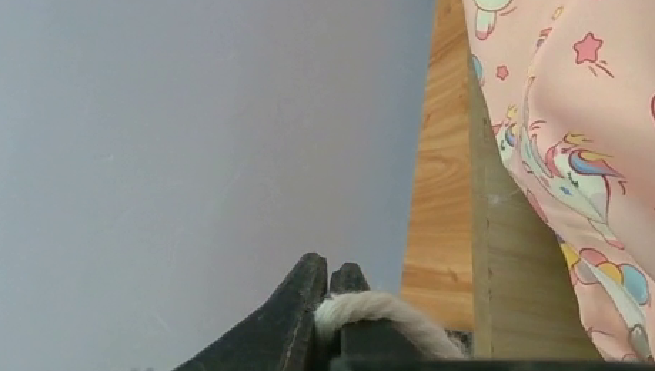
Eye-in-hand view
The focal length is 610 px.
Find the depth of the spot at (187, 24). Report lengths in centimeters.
around 68.4 centimetres

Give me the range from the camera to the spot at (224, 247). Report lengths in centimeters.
around 66.5 centimetres

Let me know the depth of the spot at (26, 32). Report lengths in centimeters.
around 63.5 centimetres

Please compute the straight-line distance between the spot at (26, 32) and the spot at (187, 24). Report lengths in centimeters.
around 16.1 centimetres

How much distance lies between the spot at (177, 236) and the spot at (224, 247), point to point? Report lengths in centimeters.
around 5.1 centimetres

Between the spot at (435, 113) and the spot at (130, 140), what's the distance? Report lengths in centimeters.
around 32.5 centimetres

